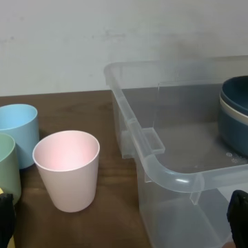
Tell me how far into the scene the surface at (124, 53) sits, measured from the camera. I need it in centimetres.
55.2 centimetres

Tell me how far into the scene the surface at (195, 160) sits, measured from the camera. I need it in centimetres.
36.2 centimetres

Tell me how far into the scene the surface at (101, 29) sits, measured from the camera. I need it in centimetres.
51.7 centimetres

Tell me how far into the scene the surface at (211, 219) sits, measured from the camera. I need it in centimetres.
19.0 centimetres

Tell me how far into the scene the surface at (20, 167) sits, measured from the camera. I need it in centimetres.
34.3 centimetres

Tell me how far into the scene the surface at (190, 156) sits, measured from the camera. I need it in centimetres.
37.0 centimetres

